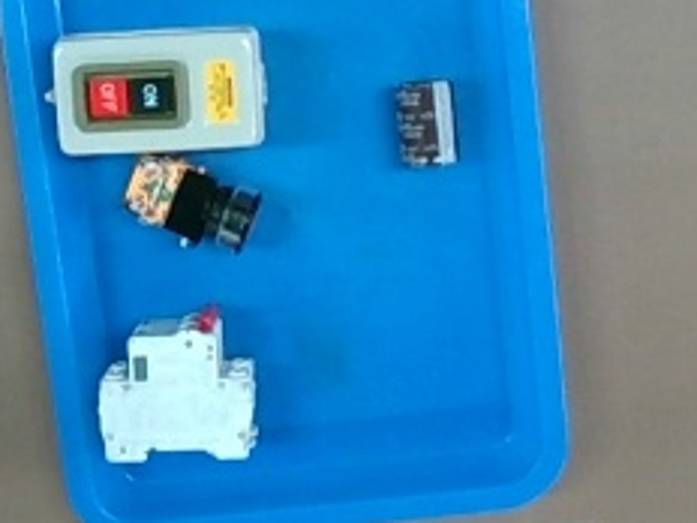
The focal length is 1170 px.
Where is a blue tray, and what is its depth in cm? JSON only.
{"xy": [389, 293], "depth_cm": 62.0}
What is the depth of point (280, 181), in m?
0.613
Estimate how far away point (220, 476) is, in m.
0.624
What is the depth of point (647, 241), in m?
0.616
